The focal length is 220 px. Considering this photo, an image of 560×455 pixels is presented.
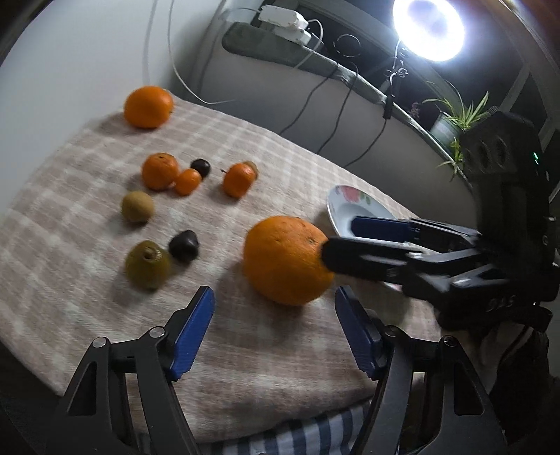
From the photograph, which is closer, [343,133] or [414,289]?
[414,289]

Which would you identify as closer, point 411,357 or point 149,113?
point 411,357

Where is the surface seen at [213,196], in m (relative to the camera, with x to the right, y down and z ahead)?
(-0.067, -0.039, 0.222)

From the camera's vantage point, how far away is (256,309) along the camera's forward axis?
16.3 centimetres

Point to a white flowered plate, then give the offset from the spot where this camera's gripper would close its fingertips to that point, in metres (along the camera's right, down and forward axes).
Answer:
(338, 207), offset (0.085, -0.070, 0.149)

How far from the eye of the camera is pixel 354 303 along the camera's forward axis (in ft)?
0.309

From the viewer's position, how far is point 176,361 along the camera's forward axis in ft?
0.202

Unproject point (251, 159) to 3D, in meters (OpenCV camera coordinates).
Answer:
(-0.035, -0.107, 0.298)

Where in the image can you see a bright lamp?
(428, 30)

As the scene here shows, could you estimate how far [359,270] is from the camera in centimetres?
9.7

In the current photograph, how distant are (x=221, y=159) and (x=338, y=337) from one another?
0.823ft

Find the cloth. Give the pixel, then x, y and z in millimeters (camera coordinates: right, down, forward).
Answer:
(245, 367), at (-21, 93, 128)

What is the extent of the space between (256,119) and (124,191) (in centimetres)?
43.3

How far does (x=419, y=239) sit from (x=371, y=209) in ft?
0.592

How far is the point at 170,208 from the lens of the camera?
0.183 metres

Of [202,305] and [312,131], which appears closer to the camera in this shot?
[202,305]

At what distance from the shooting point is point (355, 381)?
0.486ft

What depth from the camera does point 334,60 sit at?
418mm

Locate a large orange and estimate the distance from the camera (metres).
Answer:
(287,258), 0.140 metres

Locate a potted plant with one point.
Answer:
[452,123]

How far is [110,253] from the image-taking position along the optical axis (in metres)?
0.130

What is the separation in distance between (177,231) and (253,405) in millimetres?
151
